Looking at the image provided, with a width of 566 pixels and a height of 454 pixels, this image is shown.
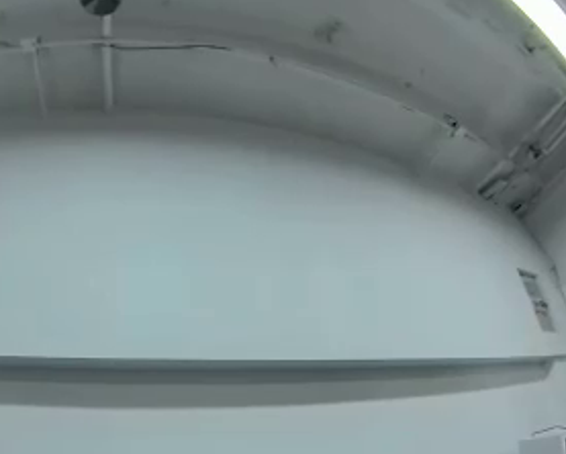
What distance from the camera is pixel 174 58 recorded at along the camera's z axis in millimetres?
1781

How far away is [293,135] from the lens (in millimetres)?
2322

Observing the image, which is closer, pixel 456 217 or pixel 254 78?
pixel 254 78

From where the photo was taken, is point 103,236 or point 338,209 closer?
point 103,236

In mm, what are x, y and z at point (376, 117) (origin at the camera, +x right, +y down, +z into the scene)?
(696, -810, 2445)

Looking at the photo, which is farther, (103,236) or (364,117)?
(364,117)

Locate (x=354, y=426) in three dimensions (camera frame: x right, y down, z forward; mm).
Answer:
(385, 875, 1267)

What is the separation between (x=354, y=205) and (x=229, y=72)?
3.584ft

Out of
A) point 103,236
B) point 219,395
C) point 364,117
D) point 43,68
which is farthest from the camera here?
point 364,117

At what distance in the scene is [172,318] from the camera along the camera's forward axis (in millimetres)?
1084

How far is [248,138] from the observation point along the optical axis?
2.088 m

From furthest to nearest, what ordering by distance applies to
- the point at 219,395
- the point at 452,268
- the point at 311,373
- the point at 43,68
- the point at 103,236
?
the point at 452,268, the point at 43,68, the point at 311,373, the point at 103,236, the point at 219,395

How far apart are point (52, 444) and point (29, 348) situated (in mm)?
376

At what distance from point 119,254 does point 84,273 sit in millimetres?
169

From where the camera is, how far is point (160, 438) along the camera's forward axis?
88.4 centimetres

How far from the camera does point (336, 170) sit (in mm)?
2228

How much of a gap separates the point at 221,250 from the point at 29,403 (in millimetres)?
1045

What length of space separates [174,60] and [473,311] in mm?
2352

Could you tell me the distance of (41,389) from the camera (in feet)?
2.613

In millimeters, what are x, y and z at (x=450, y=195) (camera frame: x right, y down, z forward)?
(1471, -336, 2857)

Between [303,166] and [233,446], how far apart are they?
1674 mm

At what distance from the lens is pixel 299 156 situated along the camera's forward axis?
216.9cm

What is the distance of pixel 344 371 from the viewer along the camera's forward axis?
1.432 metres
